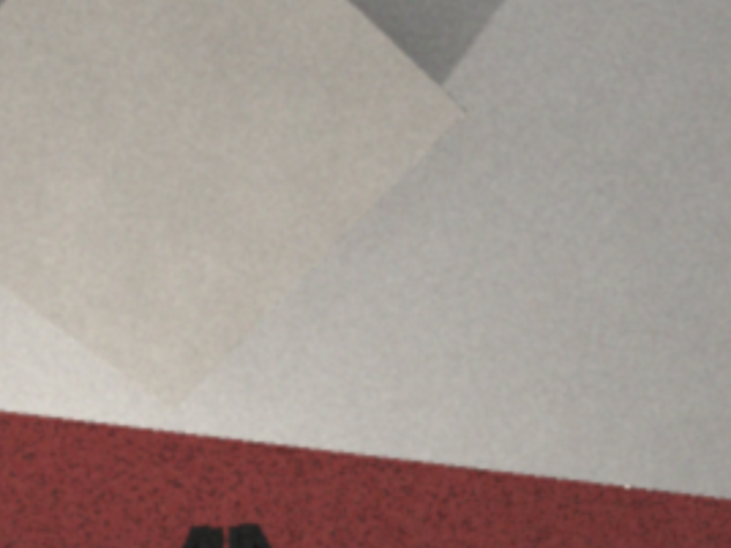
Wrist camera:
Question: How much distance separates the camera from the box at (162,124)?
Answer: around 12.2 inches

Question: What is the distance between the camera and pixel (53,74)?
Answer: around 11.4 inches

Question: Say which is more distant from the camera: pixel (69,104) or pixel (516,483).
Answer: pixel (516,483)

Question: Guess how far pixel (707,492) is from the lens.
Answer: around 21.2 inches

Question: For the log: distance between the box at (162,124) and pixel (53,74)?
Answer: around 2.0 inches

